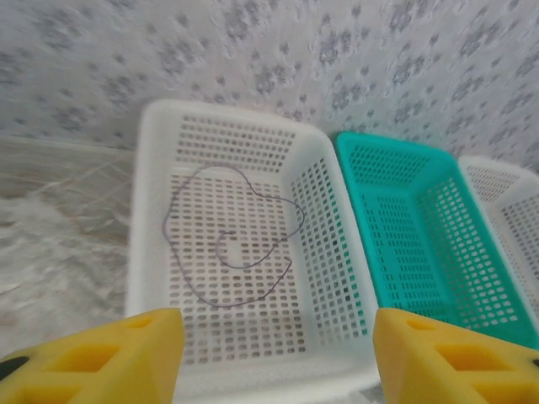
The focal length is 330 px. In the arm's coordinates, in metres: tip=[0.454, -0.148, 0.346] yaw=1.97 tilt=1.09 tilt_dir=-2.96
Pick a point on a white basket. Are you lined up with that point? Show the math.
White basket: pixel (141, 211)
Going straight down, the gripper lands at: (160, 398)
Gap right in the image ≈ -0.057 m
Gap up in the image ≈ 0.154 m
Image right, in the arm's axes = (cos(yaw), sin(yaw)) = (cos(1.97), sin(1.97)) = (-0.389, 0.921)
Image up, in the arm's axes = (-sin(yaw), cos(yaw)) = (-0.921, -0.389)
Move = gap right * image right + gap up * image up = -0.057 * (-0.389, 0.921) + 0.154 * (-0.921, -0.389) = (-0.120, -0.112) m
Target = tip + move = (0.454, -0.148) + (-0.120, -0.112) = (0.334, -0.260) m
Length of the move = sqrt((-0.120)^2 + (-0.112)^2) = 0.164 m
Lined up (within 0.02 m)? 0.164 >= 0.02, so no
